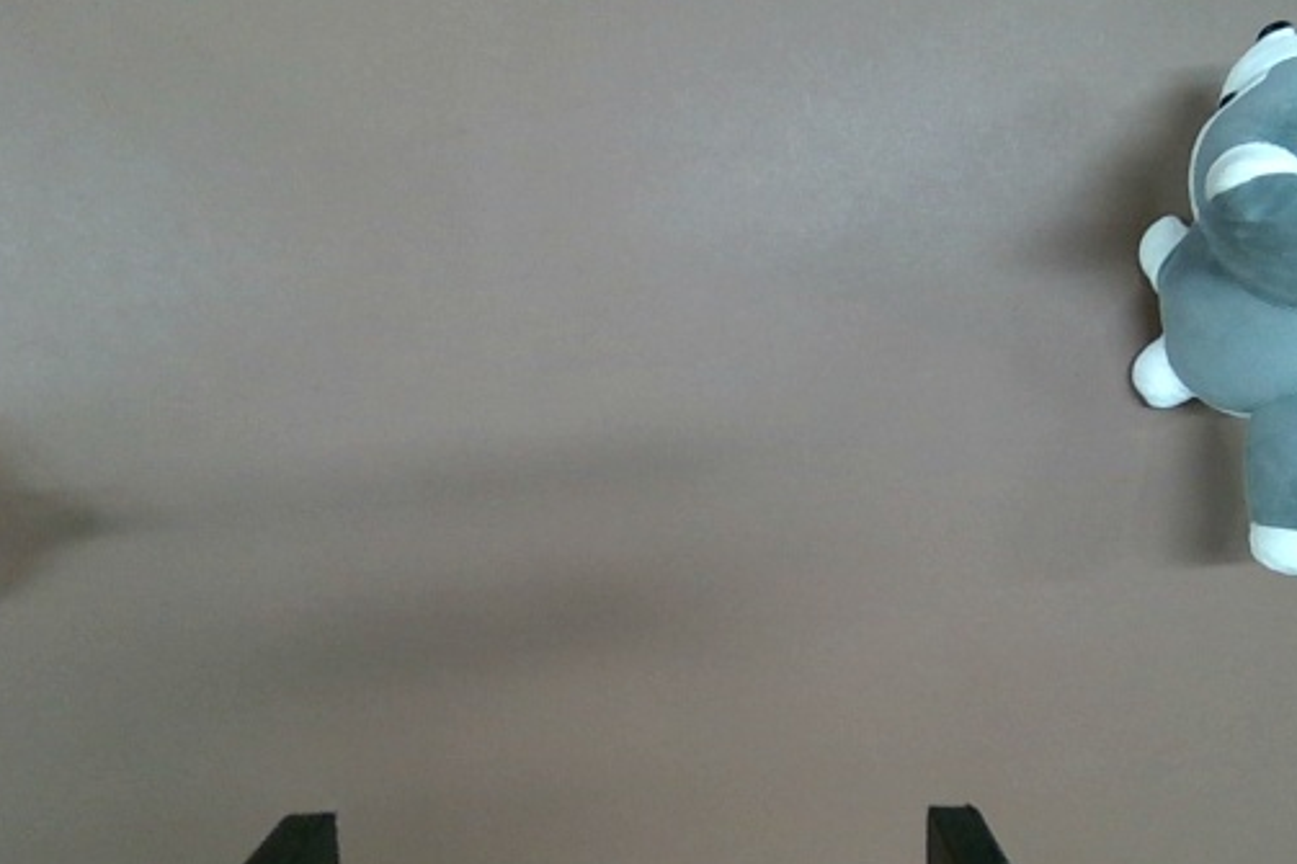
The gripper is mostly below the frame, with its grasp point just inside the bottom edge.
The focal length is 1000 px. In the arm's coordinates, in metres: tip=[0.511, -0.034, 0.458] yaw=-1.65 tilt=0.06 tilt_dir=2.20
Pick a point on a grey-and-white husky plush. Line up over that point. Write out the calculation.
Grey-and-white husky plush: pixel (1293, 266)
Spot straight below the gripper: (711, 442)
Error right in the image ≈ 0.277 m
Error up in the image ≈ 0.099 m
Image right, in the arm's axes = (cos(yaw), sin(yaw)) = (cos(-1.65), sin(-1.65)) = (-0.079, -0.997)
Image up, in the arm's axes = (-sin(yaw), cos(yaw)) = (0.997, -0.079)
Move = error right * image right + error up * image up = 0.277 * (-0.079, -0.997) + 0.099 * (0.997, -0.079) = (0.077, -0.284) m
Target = tip + move = (0.511, -0.034) + (0.077, -0.284) = (0.588, -0.318) m
Length of the move = sqrt(0.077^2 + (-0.284)^2) = 0.294 m
Lined up already (within 0.02 m)? 0.294 >= 0.02, so no
